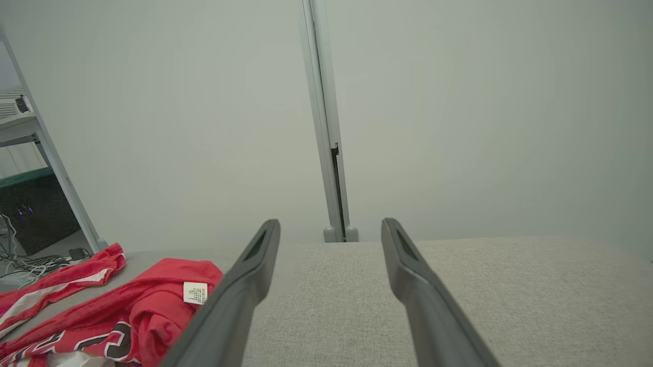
Prompt: How far into the scene is the spot at pixel column 228, row 82, counting from the camera? Measure in cm.
Response: 67.8 cm

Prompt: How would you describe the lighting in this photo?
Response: Soft, even and slightly dim

Prompt: Checking: how far is the spot at pixel column 350, row 324 from my camera right now? Measure in cm.
Response: 26.8 cm

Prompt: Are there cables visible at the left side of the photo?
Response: Yes, a tangle of cables is visible at the left side.

Prompt: How far is the spot at pixel column 600, row 226 from where the picture was taken? Measure in cm.
Response: 63.5 cm

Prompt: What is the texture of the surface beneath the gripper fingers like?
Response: It has a fine, speckled, fabric-like texture.

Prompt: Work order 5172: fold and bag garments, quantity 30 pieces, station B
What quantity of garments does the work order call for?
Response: The work order calls for 30 pieces.

Prompt: Does the camera see the spot at pixel column 268, row 153 at a greater distance than the point seen at column 143, row 306? Write 1 for yes and 0 for no.
Response: 1

